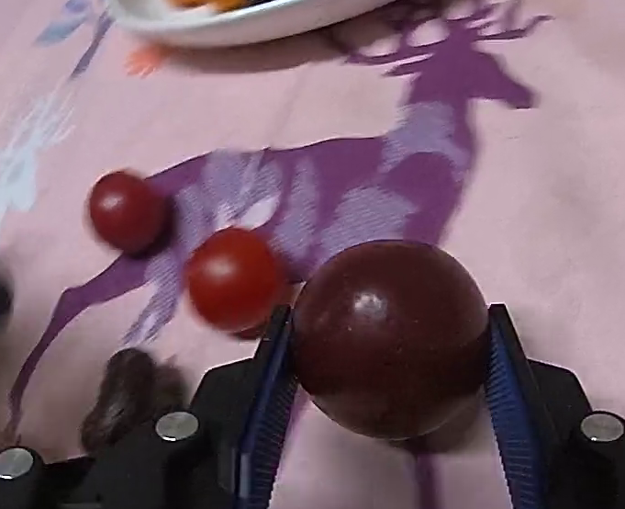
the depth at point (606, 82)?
Approximately 167 mm.
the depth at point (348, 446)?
Approximately 140 mm.
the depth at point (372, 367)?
Approximately 100 mm.
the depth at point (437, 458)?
Approximately 130 mm.
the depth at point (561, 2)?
Approximately 198 mm.
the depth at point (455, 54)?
Approximately 203 mm.
